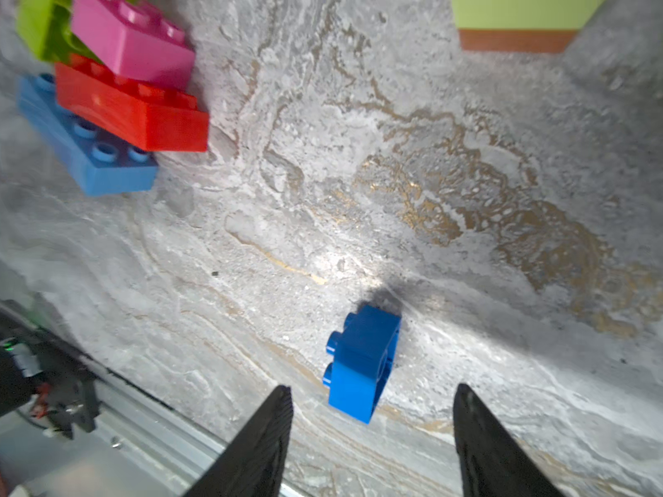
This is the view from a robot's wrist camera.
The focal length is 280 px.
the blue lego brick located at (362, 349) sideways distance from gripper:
left by 0.5 cm
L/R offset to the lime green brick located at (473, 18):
right by 2.6 cm
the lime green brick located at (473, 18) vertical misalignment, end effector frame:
up by 10.5 cm
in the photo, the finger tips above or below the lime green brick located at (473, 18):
below
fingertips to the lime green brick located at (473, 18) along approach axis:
2.9 cm
